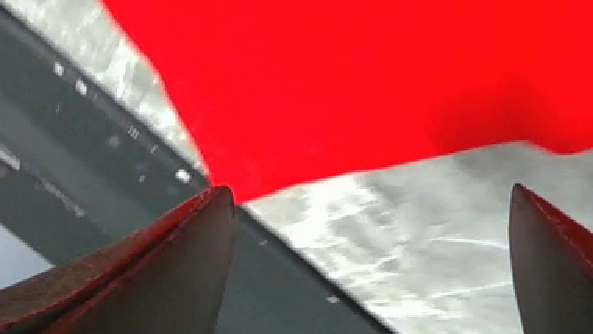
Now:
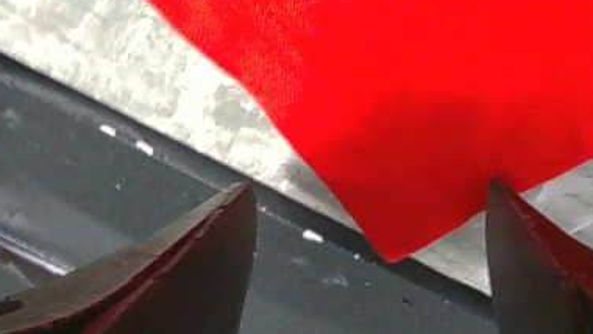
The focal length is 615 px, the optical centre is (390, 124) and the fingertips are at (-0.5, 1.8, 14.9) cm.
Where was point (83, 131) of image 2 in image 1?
[41, 66]
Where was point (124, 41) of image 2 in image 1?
[81, 17]
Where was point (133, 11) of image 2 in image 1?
[91, 0]
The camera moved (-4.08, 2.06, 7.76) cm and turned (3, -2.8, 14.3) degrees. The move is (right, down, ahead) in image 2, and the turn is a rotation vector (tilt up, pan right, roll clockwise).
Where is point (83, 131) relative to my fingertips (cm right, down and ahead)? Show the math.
Match in image 1: (41, 66)
Lens distortion: small
Without the rotation = (41, 66) rotated by (-3, 2.8, -14.3) degrees = (80, 181)
Parallax in y = 181 - 131 = 50 px
Pixels from centre = 181 - 124 = 57 px
Depth = (focal length * move down - pixels from centre * move ahead) / parallax = (615 * 2.06 - 57 * 7.76) / 50 = (1266.9 - 442.32) / 50 = 824.58 / 50 = 16.5 cm
Right of the camera = (x - centre x) * depth / focal length = (83 - 390) * 16.5 / 615 = -8.2 cm
Down from the camera = (y - centre y) * depth / focal length = (131 - 124) * 16.5 / 615 = 0.2 cm
Offset = (right, down, depth) - fingertips = (-8.2, 0.2, 16.5) - (-0.5, 1.8, 14.9) = (-7.7, -1.6, 1.6) cm
Between the fingers? no
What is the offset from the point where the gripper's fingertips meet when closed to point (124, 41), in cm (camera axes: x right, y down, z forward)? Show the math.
Match in image 1: (81, 17)
Lens distortion: small
Without the rotation = (81, 17) rotated by (-3, 2.8, -14.3) degrees = (106, 125)
Parallax in y = 125 - 41 = 84 px
Pixels from centre = 125 - 124 = 1 px
Depth = (focal length * move down - pixels from centre * move ahead) / parallax = (615 * 2.06 - 1 * 7.76) / 84 = (1266.9 - 7.76) / 84 = 1259.14 / 84 = 15.0 cm
Right of the camera = (x - centre x) * depth / focal length = (124 - 390) * 15.0 / 615 = -6.5 cm
Down from the camera = (y - centre y) * depth / focal length = (41 - 124) * 15.0 / 615 = -2.0 cm
Offset = (right, down, depth) - fingertips = (-6.5, -2.0, 15.0) - (-0.5, 1.8, 14.9) = (-6.0, -3.8, 0.1) cm
Between the fingers? no
